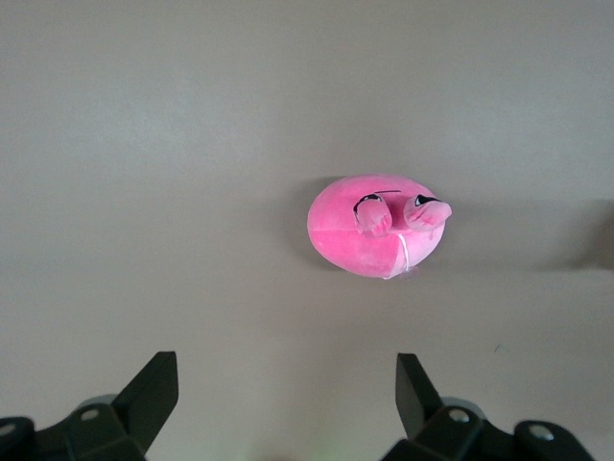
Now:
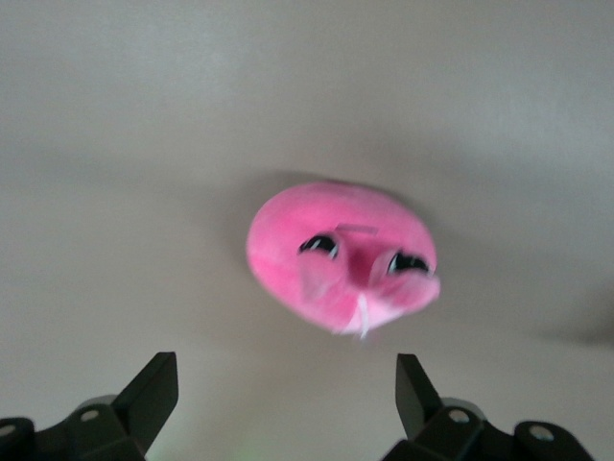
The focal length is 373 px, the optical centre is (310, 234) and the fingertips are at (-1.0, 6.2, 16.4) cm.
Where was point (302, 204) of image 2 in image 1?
[346, 186]
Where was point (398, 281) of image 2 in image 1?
[424, 207]
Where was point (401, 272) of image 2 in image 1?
[424, 203]
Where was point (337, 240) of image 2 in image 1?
[378, 195]
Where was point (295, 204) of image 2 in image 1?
[340, 188]
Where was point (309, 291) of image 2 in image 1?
[369, 226]
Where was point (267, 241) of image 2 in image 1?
[326, 216]
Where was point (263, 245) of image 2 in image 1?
[324, 221]
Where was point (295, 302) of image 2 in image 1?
[355, 255]
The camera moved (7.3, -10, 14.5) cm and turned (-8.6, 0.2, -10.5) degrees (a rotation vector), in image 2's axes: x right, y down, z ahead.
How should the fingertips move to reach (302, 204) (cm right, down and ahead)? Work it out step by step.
Same point in image 1: (346, 186)
Lens distortion: small
Corrected for the turn = (346, 186) rotated by (8.6, -0.2, 10.5) degrees = (359, 135)
Disparity in y = 135 - 204 = -69 px
Pixels from centre = 135 - 234 = -99 px
Depth = (focal length * move down - pixels from centre * move ahead) / disparity = (373 * (-10) - (-99) * 14.5) / (-69) = (-3730 - (-1435.5)) / (-69) = -2294.5 / (-69) = 33.3 cm
Right of the camera = (x - centre x) * depth / focal length = (302 - 310) * 33.3 / 373 = -0.7 cm
Down from the camera = (y - centre y) * depth / focal length = (204 - 234) * 33.3 / 373 = -2.7 cm
From the fingertips = (right, down, depth) - fingertips = (-0.7, -2.7, 33.3) - (-1.0, 6.2, 16.4) = (0.3, -8.9, 16.9) cm
If I closed now, would that point be between the fingertips? no
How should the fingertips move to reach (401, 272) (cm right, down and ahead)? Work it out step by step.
Same point in image 1: (424, 203)
Lens distortion: small
Corrected for the turn = (424, 203) rotated by (8.6, -0.2, 10.5) degrees = (434, 168)
Disparity in y = 168 - 272 = -104 px
Pixels from centre = 168 - 234 = -66 px
Depth = (focal length * move down - pixels from centre * move ahead) / disparity = (373 * (-10) - (-66) * 14.5) / (-104) = (-3730 - (-957)) / (-104) = -2773 / (-104) = 26.7 cm
Right of the camera = (x - centre x) * depth / focal length = (401 - 310) * 26.7 / 373 = 6.5 cm
Down from the camera = (y - centre y) * depth / focal length = (272 - 234) * 26.7 / 373 = 2.7 cm
From the fingertips = (right, down, depth) - fingertips = (6.5, 2.7, 26.7) - (-1.0, 6.2, 16.4) = (7.5, -3.5, 10.3) cm
If I closed now, would that point be between the fingertips? no
